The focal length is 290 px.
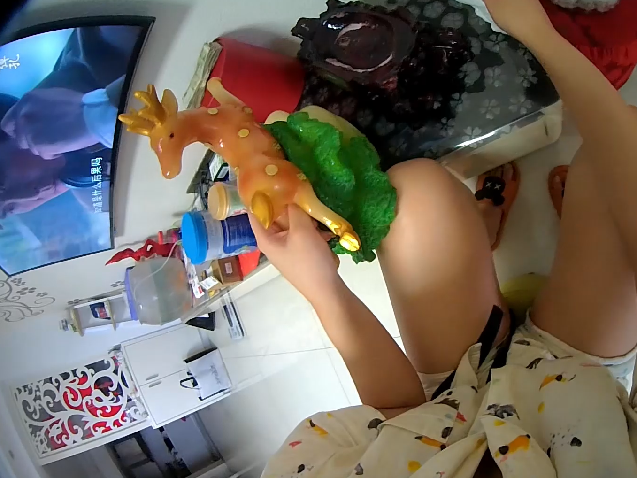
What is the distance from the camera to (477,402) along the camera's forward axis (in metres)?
0.253

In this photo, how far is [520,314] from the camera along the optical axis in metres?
0.405

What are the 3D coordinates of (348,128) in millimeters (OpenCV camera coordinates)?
(41, -174, 430)

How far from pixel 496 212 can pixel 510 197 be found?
0.053m

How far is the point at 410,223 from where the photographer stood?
0.314m

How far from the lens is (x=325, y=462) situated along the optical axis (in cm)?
21.5

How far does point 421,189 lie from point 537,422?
0.908 ft

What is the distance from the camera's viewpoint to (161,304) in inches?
47.70

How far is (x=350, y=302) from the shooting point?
300 millimetres

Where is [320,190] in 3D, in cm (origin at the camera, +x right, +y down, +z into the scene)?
(0.1, -4.9, 29.3)

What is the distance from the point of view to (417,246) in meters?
0.312

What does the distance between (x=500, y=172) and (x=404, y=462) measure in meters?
0.688

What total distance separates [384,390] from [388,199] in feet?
0.790

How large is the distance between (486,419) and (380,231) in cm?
22.9

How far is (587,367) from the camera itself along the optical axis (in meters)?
0.164

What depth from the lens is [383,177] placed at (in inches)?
11.82

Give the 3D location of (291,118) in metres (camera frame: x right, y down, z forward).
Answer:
(-0.033, -0.124, 0.283)
